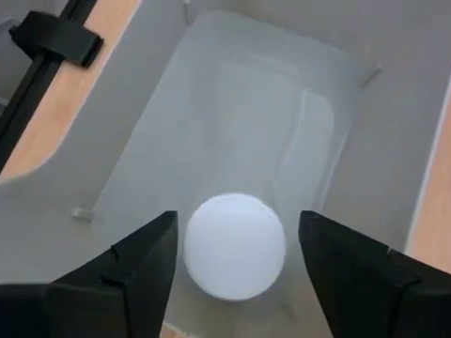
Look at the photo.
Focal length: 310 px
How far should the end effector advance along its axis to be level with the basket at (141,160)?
8.2 cm or so.
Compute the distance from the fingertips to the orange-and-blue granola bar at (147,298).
I can't tell, because I don't see any orange-and-blue granola bar.
